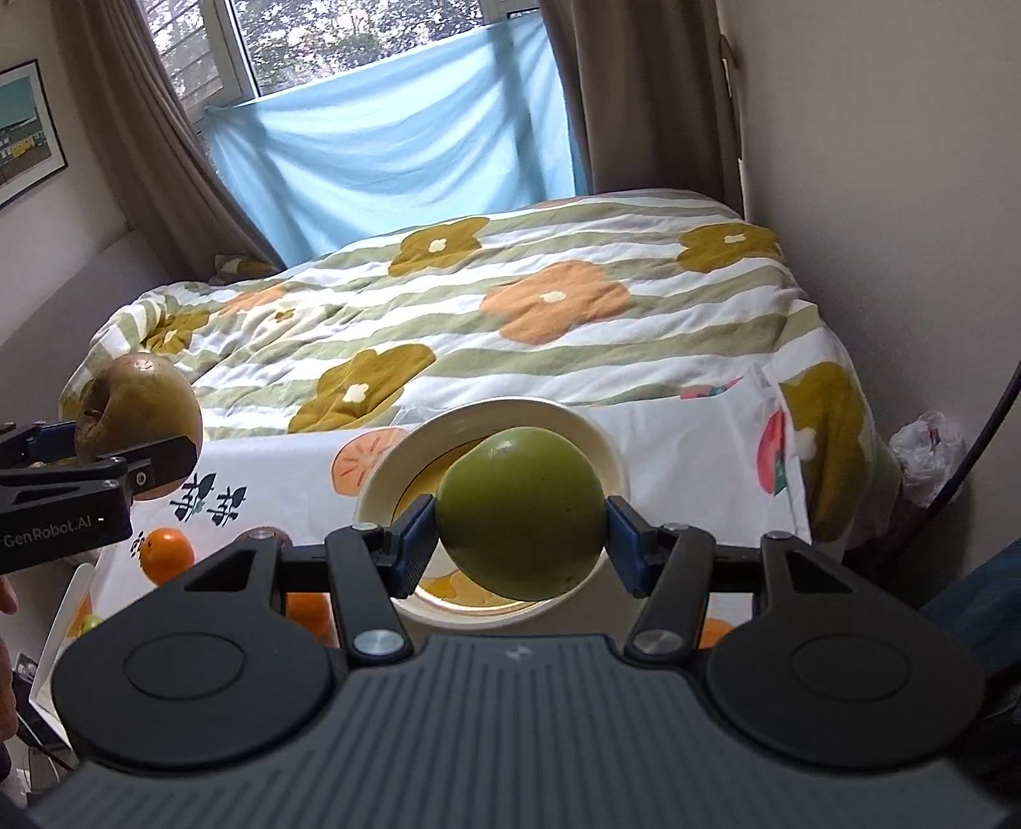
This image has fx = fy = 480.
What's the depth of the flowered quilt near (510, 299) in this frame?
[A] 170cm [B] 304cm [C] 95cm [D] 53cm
[C] 95cm
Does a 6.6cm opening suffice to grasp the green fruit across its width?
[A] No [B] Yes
[B] Yes
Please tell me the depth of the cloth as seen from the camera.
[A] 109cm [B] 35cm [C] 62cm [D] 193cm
[B] 35cm
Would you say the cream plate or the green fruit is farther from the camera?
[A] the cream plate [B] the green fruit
[A] the cream plate
